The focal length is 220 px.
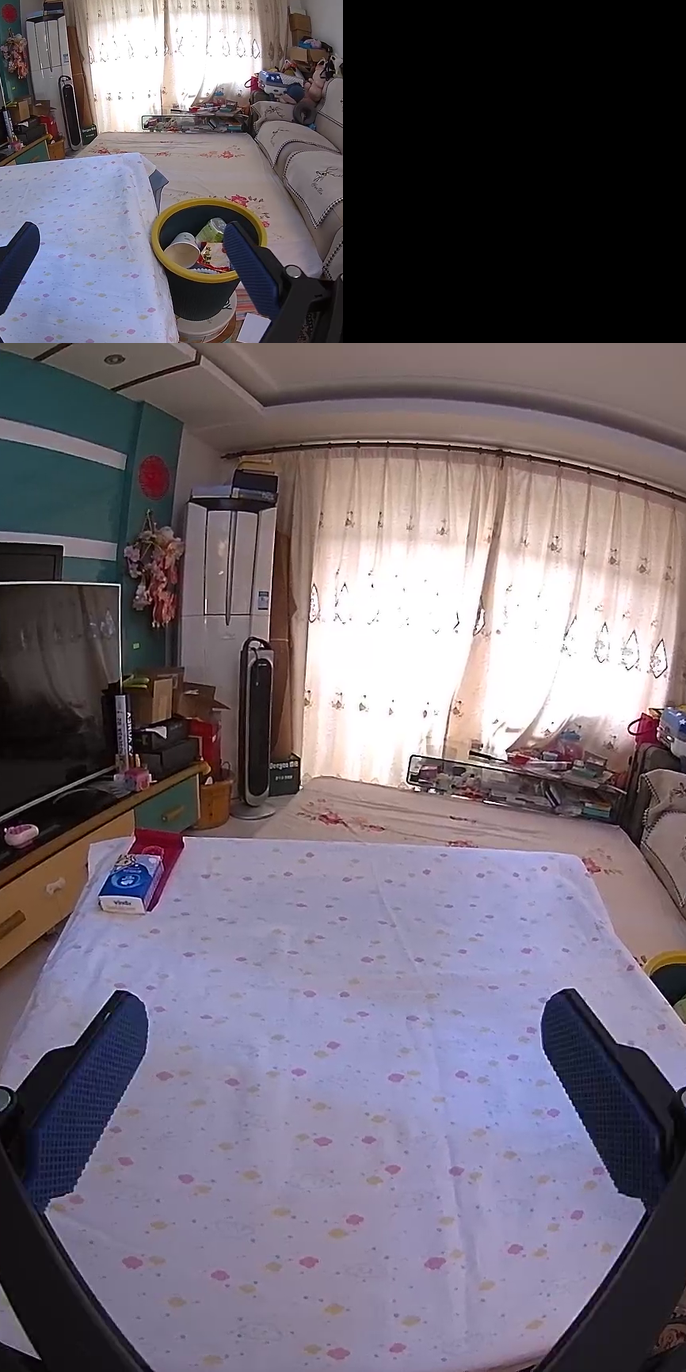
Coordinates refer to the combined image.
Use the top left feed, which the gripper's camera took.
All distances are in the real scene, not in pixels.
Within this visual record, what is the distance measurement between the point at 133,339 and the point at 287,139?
1.618 metres

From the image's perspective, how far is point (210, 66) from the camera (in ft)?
8.491

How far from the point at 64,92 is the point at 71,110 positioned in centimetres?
24.6

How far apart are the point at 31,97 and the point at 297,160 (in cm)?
253.6

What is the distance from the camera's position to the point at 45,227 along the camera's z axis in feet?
1.170

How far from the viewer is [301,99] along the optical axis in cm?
191.6

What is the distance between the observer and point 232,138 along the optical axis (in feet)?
7.648

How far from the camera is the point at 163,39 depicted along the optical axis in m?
2.472

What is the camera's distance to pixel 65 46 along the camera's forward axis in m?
2.188

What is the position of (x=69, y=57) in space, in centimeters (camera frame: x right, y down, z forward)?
(-120.3, -141.5, 228.5)

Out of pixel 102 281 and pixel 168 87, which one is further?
pixel 168 87

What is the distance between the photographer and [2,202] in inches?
16.37

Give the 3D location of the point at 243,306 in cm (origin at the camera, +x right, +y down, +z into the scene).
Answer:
(33.9, 57.9, 81.0)

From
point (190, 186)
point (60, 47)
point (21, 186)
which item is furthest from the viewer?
point (60, 47)

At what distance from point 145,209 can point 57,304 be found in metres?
0.284

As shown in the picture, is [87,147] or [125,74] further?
[125,74]

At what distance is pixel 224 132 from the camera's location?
2524mm
